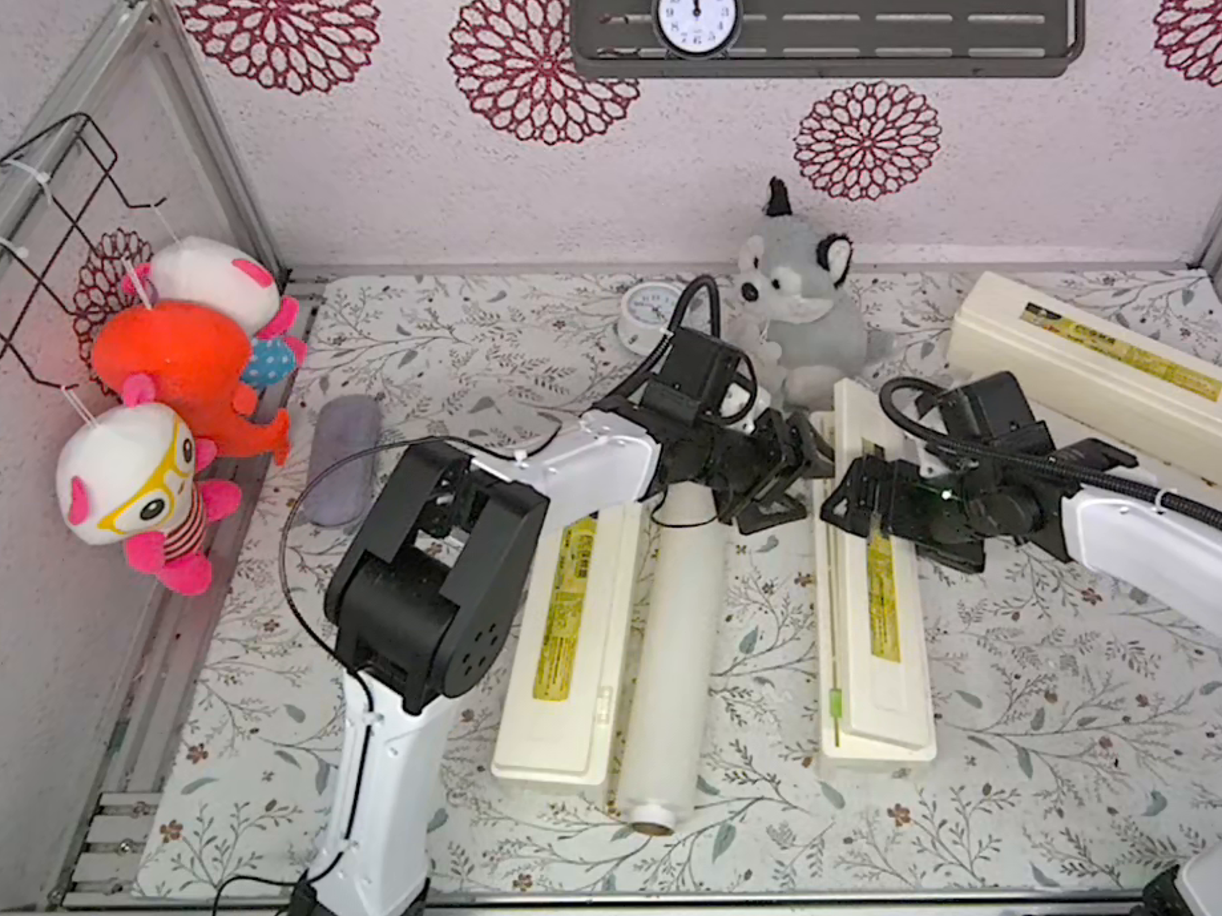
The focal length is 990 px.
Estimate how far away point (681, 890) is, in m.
0.799
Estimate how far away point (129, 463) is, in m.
0.817
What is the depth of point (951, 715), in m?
0.891
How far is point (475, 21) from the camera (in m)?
1.023
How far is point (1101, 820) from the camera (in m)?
0.831
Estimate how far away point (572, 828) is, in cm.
82.7
